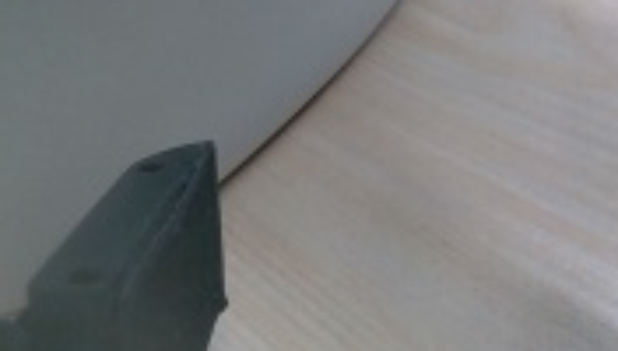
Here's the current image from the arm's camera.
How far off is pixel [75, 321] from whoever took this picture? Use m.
approximately 0.069 metres
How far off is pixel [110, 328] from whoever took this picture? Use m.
approximately 0.070 metres
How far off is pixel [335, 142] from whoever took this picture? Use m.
approximately 0.171 metres
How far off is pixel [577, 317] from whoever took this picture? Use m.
approximately 0.133 metres
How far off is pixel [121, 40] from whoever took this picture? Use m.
approximately 0.137 metres
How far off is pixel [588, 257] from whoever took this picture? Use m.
approximately 0.139 metres
